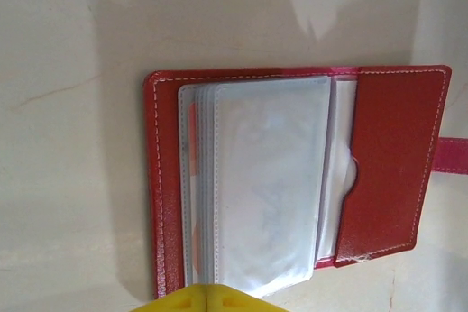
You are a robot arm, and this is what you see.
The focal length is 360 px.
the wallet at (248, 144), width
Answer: About 0.097 m.
